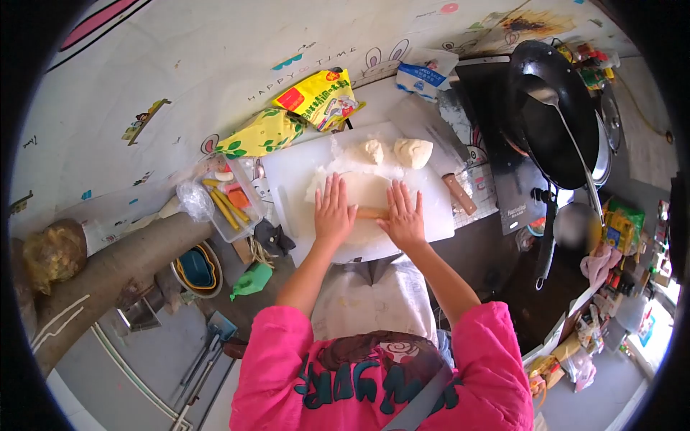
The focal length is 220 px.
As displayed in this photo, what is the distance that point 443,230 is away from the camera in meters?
0.532

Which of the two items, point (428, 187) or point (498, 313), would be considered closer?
point (498, 313)

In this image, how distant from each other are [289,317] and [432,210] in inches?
15.99

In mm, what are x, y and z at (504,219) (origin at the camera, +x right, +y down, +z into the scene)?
(387, -20, 449)

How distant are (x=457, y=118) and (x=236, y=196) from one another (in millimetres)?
601

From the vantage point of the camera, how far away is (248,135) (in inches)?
13.61

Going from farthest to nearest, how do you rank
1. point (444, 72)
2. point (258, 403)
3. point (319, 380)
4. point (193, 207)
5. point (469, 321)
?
point (193, 207), point (444, 72), point (469, 321), point (319, 380), point (258, 403)

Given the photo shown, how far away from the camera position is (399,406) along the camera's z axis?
199 millimetres

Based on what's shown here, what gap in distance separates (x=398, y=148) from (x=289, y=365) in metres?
0.455

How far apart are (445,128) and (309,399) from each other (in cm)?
59.7

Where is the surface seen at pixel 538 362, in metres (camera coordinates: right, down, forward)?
(1.102, 0.779, 0.731)

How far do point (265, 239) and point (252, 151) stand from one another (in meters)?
0.251

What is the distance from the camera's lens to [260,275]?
1180 mm

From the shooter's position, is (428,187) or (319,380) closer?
(319,380)

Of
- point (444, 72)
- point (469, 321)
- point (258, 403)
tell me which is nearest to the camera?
point (258, 403)

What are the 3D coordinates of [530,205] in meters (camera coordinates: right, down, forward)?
(0.479, -0.059, 0.437)

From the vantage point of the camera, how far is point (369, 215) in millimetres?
510

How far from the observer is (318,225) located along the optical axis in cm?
49.3

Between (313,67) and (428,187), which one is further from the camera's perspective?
(428,187)

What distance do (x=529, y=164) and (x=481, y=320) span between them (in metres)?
0.422

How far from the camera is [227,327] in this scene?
147.4 centimetres

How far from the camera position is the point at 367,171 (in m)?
0.506

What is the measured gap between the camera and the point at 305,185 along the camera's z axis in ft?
1.731
